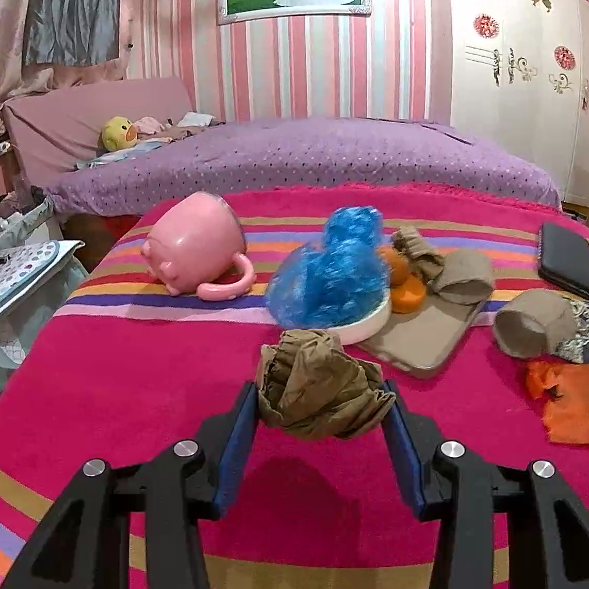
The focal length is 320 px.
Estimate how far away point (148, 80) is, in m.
1.737
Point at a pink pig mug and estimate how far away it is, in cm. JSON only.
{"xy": [193, 245], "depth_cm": 23.5}
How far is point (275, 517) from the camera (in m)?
0.124
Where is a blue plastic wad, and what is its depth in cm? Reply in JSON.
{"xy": [332, 271], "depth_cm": 18.4}
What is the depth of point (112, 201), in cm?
98.5
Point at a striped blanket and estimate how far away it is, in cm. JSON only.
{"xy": [121, 394], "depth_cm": 17.6}
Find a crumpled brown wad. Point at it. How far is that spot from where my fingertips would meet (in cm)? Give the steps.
Where the fingertips would meet: at (317, 393), depth ≈ 13.1 cm
Crumpled brown wad: at (320, 389), depth ≈ 10.1 cm
Ahead = object depth - fingertip depth = 10.1 - 13.1 = -3.0 cm
Right of the fingertips ≈ 0.1 cm
Down from the fingertips ≈ -0.9 cm
Total distance = √(ahead² + right² + down²) = √((-3.0)² + 0.1² + (-0.9)²) = 3.1 cm
